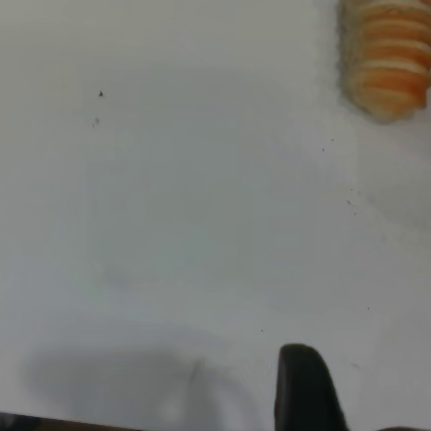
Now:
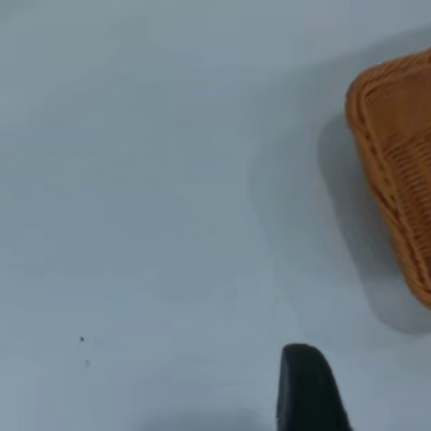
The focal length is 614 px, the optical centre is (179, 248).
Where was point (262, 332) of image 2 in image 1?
[306, 164]
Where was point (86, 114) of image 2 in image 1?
out of view
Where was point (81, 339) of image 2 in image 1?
[103, 91]
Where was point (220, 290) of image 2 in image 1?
[278, 103]
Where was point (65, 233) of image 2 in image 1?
out of view
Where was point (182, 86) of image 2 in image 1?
out of view
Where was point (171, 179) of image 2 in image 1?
out of view
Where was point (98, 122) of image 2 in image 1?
out of view
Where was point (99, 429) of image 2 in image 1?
[87, 193]
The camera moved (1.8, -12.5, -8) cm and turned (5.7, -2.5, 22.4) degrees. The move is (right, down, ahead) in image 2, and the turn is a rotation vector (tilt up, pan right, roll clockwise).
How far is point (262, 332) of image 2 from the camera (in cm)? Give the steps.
Same point in image 1: (306, 164)
Lens distortion: small
Without the rotation = (306, 164) rotated by (-5.7, 2.5, -22.4) degrees = (302, 177)
Disparity in y = 177 - 332 = -155 px
Pixels from centre = 177 - 248 = -71 px
Depth = (focal length · move down - pixels from centre · move ahead) / disparity = (614 · (-12.5) - (-71) · (-8)) / (-155) = (-7675 - 568) / (-155) = -8243 / (-155) = 53.2 cm
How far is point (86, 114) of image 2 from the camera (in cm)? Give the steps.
Same point in image 1: out of view, so can't triangulate
Depth ≈ 60.7 cm
